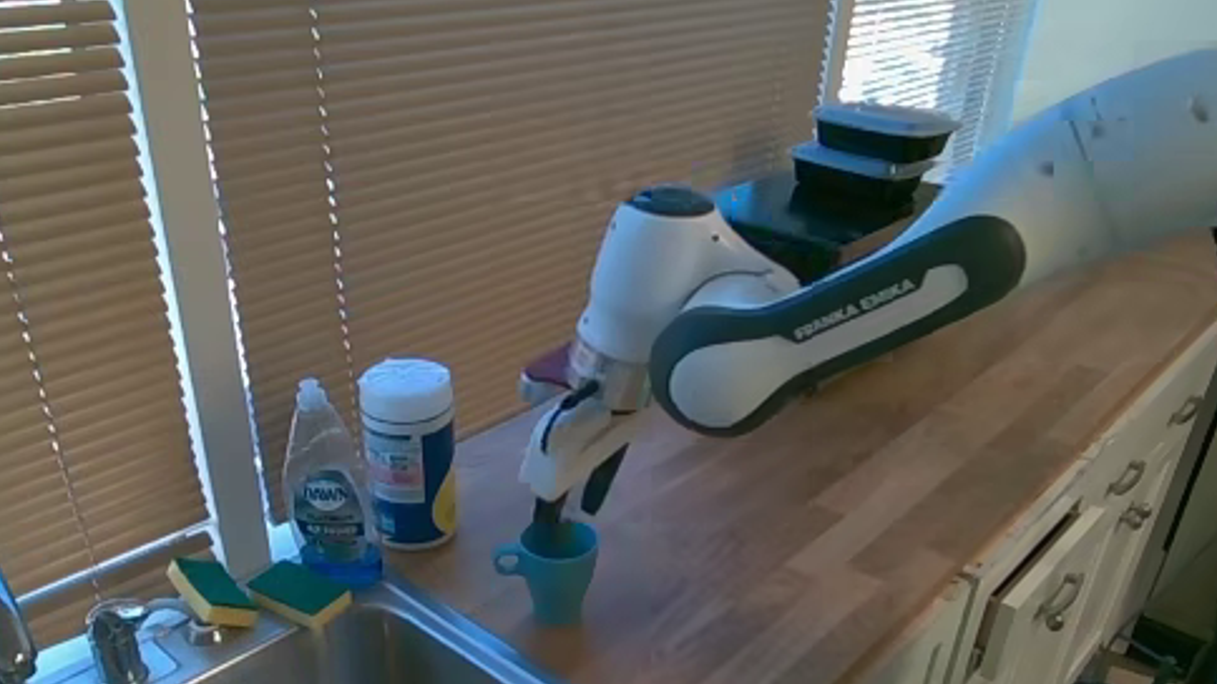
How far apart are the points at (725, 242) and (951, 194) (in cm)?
16.9
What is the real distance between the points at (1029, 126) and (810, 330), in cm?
18.7
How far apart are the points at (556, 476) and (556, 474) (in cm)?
0.3
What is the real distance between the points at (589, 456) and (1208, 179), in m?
0.48
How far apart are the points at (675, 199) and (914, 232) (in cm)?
19.4
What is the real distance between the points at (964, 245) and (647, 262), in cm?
23.0
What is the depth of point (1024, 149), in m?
0.65
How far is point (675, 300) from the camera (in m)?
0.81
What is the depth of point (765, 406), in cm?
72.5
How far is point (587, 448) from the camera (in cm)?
88.5
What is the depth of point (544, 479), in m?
0.86
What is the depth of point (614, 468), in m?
1.00
